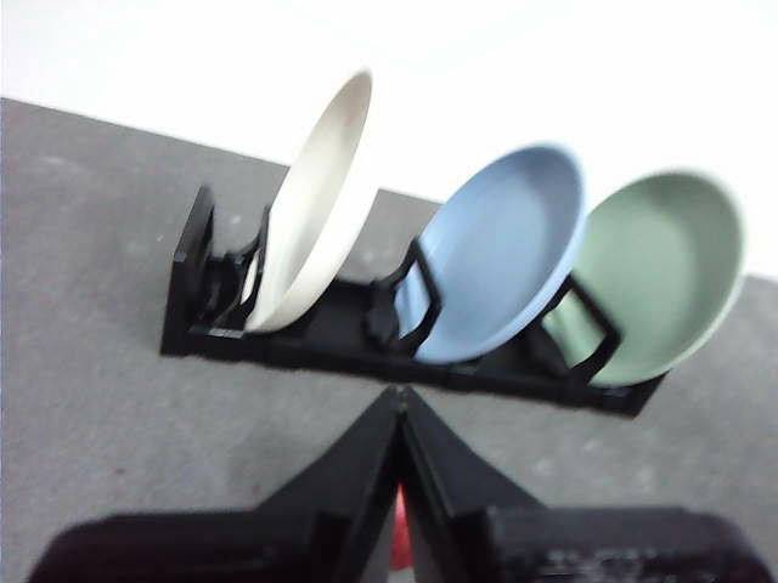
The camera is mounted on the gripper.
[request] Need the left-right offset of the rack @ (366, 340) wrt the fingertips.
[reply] Roughly 27 mm to the left.
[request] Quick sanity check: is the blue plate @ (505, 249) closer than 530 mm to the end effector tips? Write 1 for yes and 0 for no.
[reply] 1
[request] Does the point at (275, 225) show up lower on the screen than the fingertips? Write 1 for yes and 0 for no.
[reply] 0.
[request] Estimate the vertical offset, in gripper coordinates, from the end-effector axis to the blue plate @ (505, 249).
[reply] Move the gripper 55 mm down.
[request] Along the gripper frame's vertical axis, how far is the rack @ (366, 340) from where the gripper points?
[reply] You'd move 125 mm down.
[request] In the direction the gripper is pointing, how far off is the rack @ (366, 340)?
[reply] About 306 mm along the axis.
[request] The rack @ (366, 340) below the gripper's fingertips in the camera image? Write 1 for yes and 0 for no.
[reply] 0.
